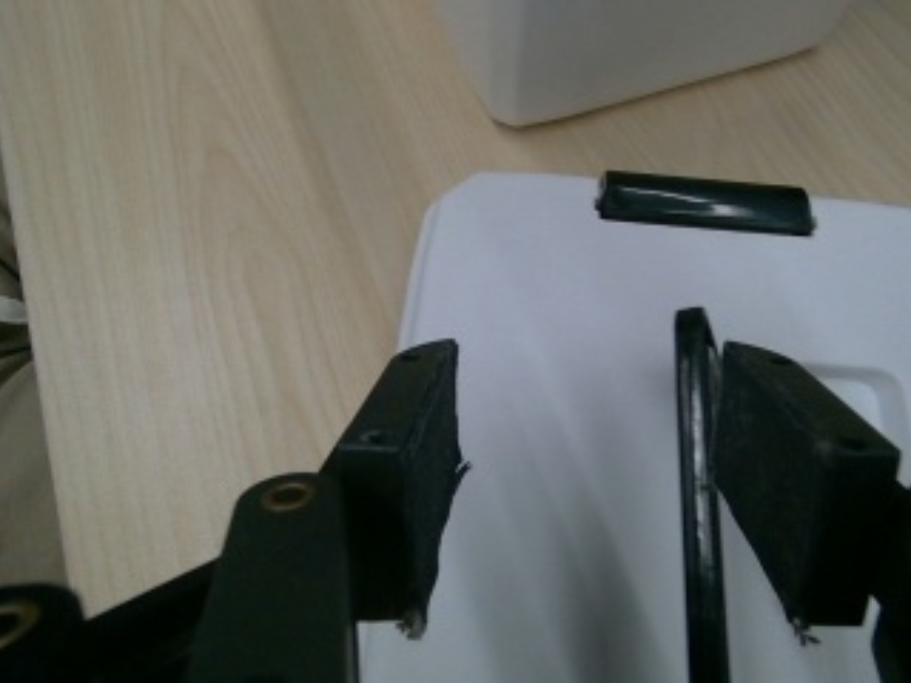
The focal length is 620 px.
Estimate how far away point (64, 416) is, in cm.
18.8
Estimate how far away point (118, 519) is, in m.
0.177
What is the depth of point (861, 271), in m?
0.194
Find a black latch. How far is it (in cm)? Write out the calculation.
Location: (707, 203)
Endpoints: (599, 194), (809, 212)
Size in pixels = √((809 - 599)² + (212 - 194)²) = 211 px
Real size ≈ 6.9 cm
Distance from the camera = focal length · real size / size in pixels = 620 · 6.9 / 211 = 20.3 cm
